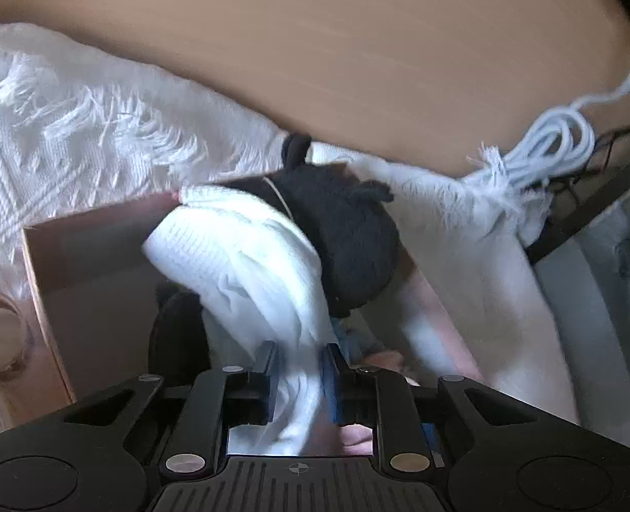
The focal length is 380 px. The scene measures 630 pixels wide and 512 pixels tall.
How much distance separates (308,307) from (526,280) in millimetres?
280

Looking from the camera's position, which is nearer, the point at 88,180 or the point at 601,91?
the point at 88,180

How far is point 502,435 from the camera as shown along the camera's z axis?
6.4 cm

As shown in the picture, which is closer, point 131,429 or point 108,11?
point 131,429

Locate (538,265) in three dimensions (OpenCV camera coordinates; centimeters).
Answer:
(21.8, 0.9, 32.6)

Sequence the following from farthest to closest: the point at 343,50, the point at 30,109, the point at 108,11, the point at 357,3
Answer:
the point at 343,50
the point at 357,3
the point at 108,11
the point at 30,109

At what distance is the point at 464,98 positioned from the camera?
25.5 centimetres

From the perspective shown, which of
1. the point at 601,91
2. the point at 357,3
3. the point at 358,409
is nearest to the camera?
the point at 358,409

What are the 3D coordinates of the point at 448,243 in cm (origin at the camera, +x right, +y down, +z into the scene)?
(11.0, -1.1, 30.2)

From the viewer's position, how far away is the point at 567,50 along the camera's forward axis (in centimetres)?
22.0

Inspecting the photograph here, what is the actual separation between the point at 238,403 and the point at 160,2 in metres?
0.20

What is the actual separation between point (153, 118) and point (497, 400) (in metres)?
0.18

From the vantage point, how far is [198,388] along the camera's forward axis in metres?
0.08

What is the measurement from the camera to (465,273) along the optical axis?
0.31 m

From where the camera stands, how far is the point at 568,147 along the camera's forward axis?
0.26 meters

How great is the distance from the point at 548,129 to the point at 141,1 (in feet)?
1.03

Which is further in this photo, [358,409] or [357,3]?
[357,3]

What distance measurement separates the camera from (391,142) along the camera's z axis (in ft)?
0.92

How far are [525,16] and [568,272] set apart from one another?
22.7 centimetres

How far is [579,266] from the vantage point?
292 millimetres

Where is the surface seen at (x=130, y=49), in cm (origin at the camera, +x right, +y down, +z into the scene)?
(-10.3, -11.7, 17.4)

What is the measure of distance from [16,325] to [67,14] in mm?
163

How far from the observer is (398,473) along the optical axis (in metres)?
0.06
